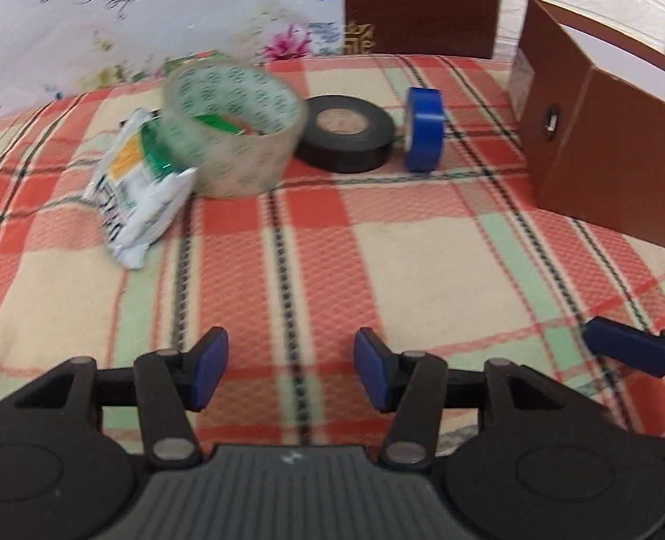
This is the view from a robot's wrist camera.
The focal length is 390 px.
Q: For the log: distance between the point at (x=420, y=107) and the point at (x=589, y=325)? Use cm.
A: Straight-line distance, the point at (x=420, y=107) to the point at (x=589, y=325): 15.1 cm.
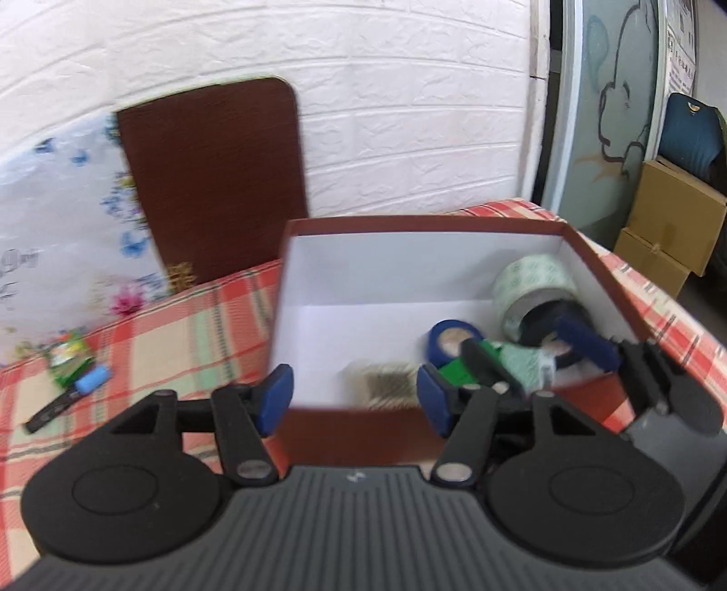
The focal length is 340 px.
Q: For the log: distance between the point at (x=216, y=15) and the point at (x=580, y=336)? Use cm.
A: Straight-line distance, the point at (x=216, y=15) to the point at (x=580, y=336): 43.6 cm.
